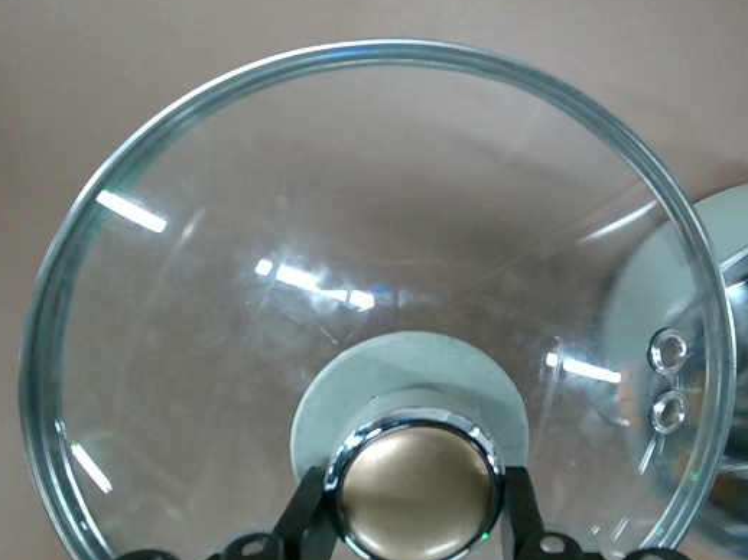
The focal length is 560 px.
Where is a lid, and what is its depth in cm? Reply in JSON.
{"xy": [355, 234], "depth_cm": 41.2}
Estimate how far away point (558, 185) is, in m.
0.389
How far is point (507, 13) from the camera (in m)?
0.402
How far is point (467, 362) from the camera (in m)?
0.158
